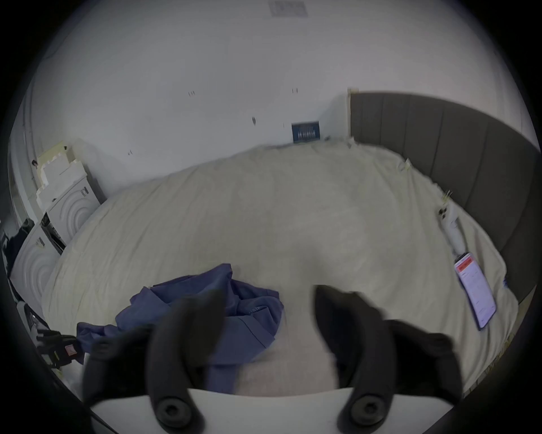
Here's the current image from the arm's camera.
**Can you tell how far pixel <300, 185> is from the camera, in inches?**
About 17.4 in from the camera.

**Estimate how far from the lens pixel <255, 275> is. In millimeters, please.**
256 mm or so.

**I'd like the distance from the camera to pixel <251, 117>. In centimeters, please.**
It's about 83.8 cm away.

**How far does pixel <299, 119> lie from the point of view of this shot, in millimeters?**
That's 854 mm.

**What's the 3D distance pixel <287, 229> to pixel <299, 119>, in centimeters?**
83.4 cm

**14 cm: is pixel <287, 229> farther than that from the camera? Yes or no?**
yes

